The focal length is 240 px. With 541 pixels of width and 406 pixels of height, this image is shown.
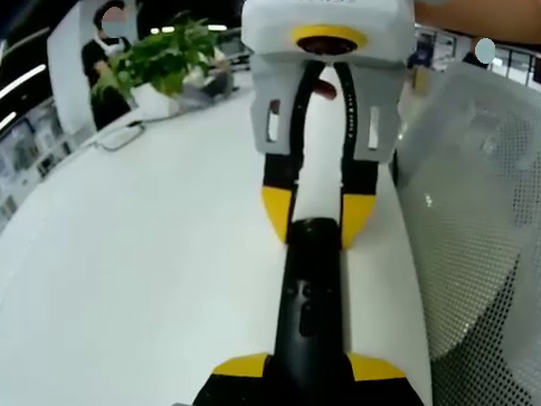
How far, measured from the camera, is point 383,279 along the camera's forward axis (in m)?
0.15

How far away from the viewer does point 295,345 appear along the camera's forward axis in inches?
4.11

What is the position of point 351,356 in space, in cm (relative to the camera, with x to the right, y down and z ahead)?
(3.6, 7.2, 8.9)

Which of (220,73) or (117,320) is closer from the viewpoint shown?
(117,320)

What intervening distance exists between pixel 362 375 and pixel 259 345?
0.08 metres

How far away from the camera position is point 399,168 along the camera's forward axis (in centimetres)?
25.0

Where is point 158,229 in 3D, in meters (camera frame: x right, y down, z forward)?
(-0.126, 0.026, 0.242)

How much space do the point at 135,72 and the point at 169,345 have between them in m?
0.67

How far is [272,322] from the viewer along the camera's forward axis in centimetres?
14.9

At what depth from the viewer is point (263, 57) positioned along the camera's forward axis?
0.12 metres

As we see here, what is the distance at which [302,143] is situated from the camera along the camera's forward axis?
6.29 inches

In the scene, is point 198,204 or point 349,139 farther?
point 198,204

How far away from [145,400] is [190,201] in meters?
0.21

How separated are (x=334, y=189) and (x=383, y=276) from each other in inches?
4.65

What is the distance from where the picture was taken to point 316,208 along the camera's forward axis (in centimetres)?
22.9

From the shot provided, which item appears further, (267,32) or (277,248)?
(277,248)

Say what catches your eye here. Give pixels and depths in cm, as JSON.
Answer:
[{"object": "white table", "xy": [121, 283], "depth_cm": 19.3}, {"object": "black remote", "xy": [305, 328], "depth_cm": 11.0}]

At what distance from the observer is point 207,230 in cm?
22.8
